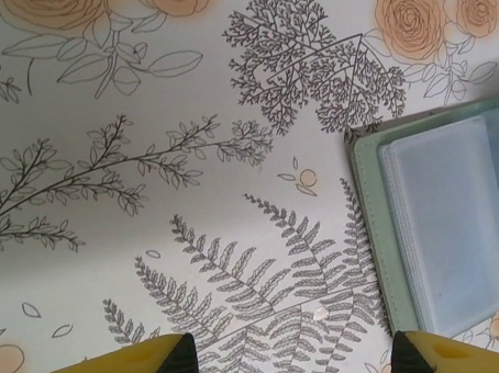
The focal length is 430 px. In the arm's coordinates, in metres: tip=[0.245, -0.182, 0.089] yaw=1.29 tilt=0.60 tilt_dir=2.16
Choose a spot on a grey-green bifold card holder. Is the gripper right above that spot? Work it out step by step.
Grey-green bifold card holder: at (481, 193)
Spot straight below the gripper: (212, 285)
Offset right in the image ~ 0.126 m
Offset up in the image ~ 0.033 m
Image right, in the arm's axes = (cos(yaw), sin(yaw)) = (cos(1.29), sin(1.29)) = (0.277, 0.961)
Image up, in the arm's axes = (-sin(yaw), cos(yaw)) = (-0.961, 0.277)
Move = offset right * image right + offset up * image up = 0.126 * (0.277, 0.961) + 0.033 * (-0.961, 0.277) = (0.003, 0.130) m
New position = tip + move = (0.245, -0.182) + (0.003, 0.130) = (0.248, -0.052) m
Distance to move = sqrt(0.003**2 + 0.130**2) = 0.130 m
Lined up (within 0.02 m)? 0.130 >= 0.02, so no
